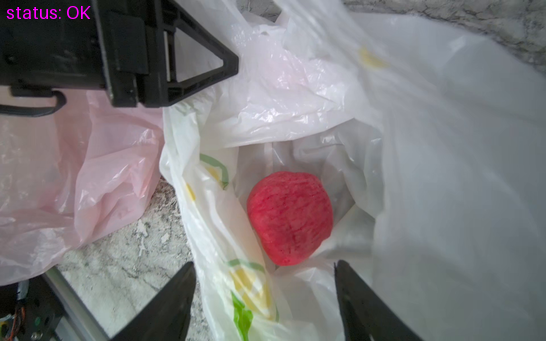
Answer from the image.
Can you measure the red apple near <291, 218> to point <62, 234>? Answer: 27.8 centimetres
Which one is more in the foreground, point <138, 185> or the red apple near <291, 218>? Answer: the red apple near <291, 218>
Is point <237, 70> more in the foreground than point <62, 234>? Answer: yes
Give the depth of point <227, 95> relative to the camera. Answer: 16.1 centimetres
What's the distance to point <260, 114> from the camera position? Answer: 15.8 centimetres
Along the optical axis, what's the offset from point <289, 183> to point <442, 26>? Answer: 6.1 centimetres
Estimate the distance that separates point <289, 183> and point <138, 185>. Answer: 17.4 centimetres
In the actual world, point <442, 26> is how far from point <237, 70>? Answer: 24.7 centimetres
